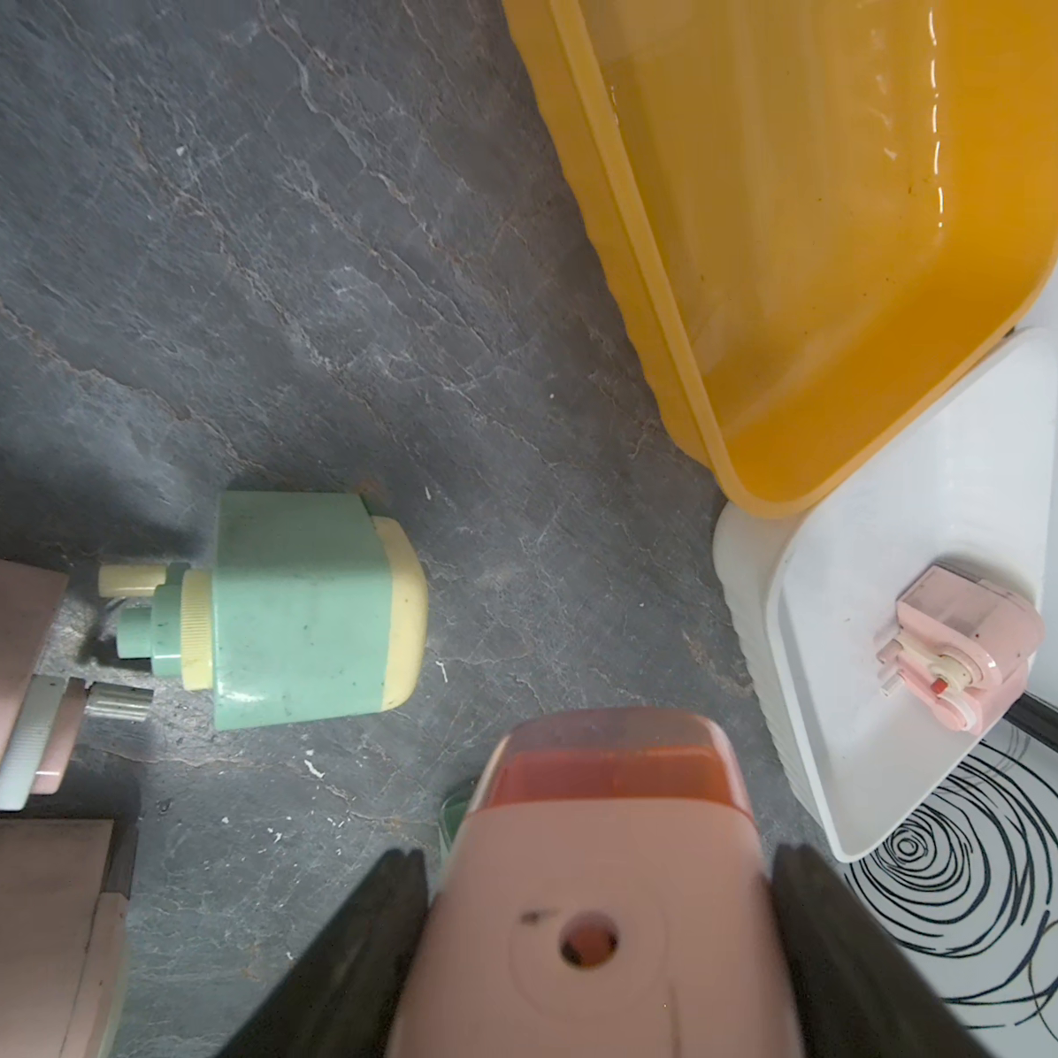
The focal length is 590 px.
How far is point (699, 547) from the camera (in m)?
0.367
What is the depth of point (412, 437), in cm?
25.5
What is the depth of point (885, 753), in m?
0.534
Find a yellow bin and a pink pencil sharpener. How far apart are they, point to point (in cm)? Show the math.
Yellow bin: at (820, 160), depth ≈ 30.0 cm
Pink pencil sharpener: at (962, 647), depth ≈ 45.3 cm
Difference in the image plane ≈ 30.7 cm
Depth difference = 45.3 - 30.0 = 15.3 cm
Straight-line distance = sqrt(difference in the image plane^2 + depth difference^2) = sqrt(30.7^2 + 15.3^2) = 34.3 cm
